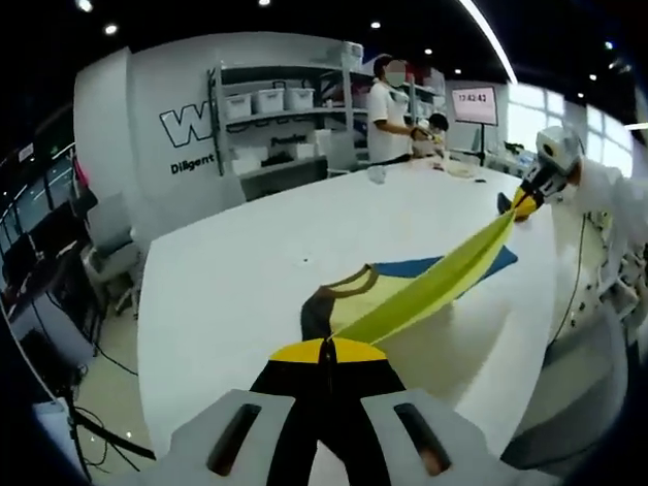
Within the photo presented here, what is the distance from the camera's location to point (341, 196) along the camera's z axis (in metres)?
0.95

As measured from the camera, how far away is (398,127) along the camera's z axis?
4.471 feet

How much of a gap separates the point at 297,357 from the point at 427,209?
0.81m

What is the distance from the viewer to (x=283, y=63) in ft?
5.41

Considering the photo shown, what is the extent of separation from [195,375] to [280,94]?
7.505ft

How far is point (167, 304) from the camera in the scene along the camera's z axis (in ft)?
1.41

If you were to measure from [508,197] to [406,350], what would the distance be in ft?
3.60

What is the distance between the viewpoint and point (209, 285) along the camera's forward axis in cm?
49.2

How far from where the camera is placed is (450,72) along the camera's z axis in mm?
3353

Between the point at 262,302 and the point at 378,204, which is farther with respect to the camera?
the point at 378,204

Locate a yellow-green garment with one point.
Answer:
(438, 288)

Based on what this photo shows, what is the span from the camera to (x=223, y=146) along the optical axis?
5.607 ft

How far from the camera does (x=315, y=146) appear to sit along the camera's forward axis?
7.600 ft

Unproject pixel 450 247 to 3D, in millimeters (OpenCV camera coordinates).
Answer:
(352, 12, 538)

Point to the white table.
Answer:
(252, 262)

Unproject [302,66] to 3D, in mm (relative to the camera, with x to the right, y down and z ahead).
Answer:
(-240, -1892, 1778)

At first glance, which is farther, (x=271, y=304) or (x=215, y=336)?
(x=271, y=304)

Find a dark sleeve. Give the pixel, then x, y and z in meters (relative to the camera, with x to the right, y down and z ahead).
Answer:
(322, 309), at (-0.003, 0.125, 0.403)

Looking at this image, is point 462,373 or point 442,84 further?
point 442,84

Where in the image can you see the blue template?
(494, 264)

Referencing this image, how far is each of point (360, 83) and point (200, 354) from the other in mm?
3565
